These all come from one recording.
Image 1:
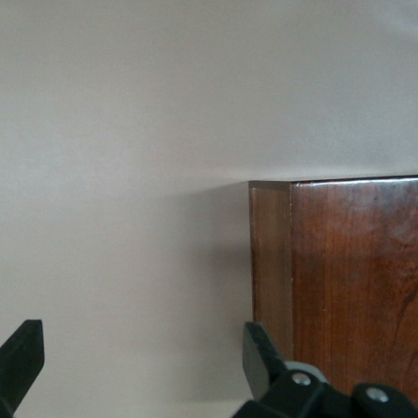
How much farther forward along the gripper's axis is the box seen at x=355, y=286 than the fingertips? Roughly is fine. Approximately 23 cm
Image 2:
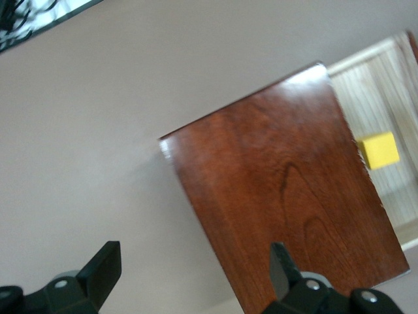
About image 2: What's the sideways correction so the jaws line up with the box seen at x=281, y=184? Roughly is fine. 11 cm right
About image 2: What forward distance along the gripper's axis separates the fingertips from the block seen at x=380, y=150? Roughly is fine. Approximately 29 cm
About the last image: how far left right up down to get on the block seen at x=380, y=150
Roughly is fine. 31 cm right; 5 cm up
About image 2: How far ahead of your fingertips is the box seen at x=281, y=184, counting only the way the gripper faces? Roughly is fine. Approximately 21 cm
